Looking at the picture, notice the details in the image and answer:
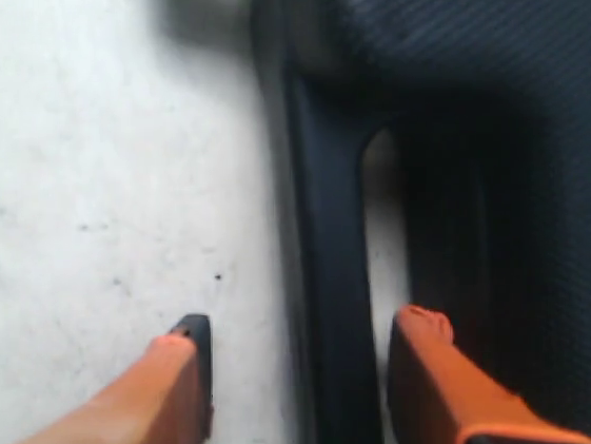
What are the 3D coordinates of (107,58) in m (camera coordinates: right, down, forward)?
(-0.044, -0.038, 0.122)

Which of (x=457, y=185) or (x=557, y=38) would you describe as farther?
(x=457, y=185)

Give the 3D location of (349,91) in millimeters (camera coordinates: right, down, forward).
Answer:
(10, -24, 95)

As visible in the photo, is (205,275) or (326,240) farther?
(205,275)

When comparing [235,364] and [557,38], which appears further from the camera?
[235,364]

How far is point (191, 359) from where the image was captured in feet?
0.323

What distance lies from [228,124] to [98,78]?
0.103 feet

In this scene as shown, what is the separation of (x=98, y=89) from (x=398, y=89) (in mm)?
72

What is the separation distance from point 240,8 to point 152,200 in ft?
0.175

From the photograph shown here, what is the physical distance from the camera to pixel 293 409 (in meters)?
0.141

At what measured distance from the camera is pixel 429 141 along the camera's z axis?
0.408ft

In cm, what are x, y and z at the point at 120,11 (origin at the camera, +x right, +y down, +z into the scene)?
(-4.1, -4.9, 12.3)

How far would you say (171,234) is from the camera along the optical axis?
128 millimetres

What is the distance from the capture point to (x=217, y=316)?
13.3 cm

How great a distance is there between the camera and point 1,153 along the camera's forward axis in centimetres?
11.7

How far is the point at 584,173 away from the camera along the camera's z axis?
0.097m

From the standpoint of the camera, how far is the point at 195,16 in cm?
12.8

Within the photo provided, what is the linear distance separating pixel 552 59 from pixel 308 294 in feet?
0.205

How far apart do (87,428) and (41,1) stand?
0.094 m

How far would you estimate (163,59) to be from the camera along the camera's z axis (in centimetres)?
12.6

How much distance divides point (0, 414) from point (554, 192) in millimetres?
127
